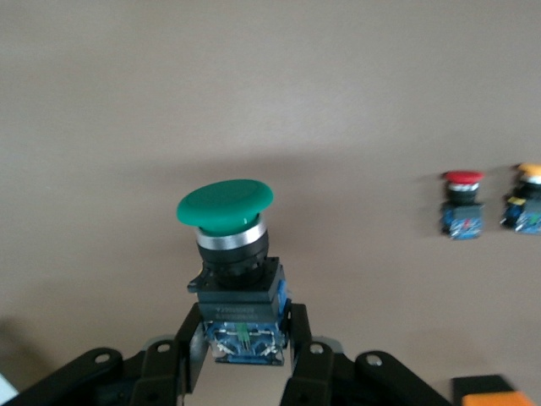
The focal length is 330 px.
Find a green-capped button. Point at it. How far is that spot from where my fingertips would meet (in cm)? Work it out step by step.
Where the fingertips would meet: pixel (251, 323), depth ≈ 16.4 cm
Green-capped button: pixel (224, 207), depth ≈ 12.6 cm
Forward = object depth - fingertip depth = 12.6 - 16.4 = -3.8 cm
Right of the fingertips ≈ -0.8 cm
Down from the fingertips ≈ -5.8 cm
Straight-line distance = √(forward² + right² + down²) = √((-3.8)² + (-0.8)² + (-5.8)²) = 7.0 cm
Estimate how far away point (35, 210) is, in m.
0.40
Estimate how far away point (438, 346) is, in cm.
44.4
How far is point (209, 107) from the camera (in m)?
0.38
